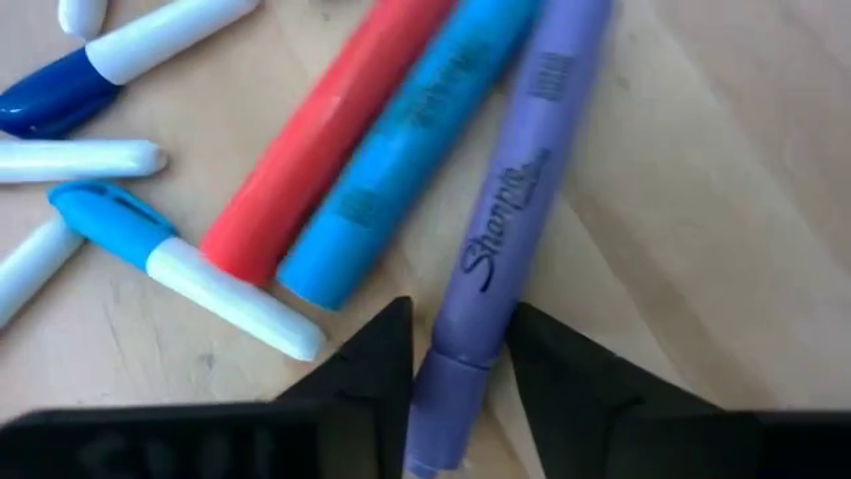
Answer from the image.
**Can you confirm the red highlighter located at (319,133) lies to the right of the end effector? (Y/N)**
N

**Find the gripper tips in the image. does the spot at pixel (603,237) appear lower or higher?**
higher

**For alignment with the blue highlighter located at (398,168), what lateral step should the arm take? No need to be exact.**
left 17 mm

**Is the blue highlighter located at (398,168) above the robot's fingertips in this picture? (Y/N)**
Y

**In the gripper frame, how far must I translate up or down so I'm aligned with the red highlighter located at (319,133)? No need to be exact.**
up 45 mm

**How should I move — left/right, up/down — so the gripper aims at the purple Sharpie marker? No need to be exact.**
right 5 mm, up 22 mm

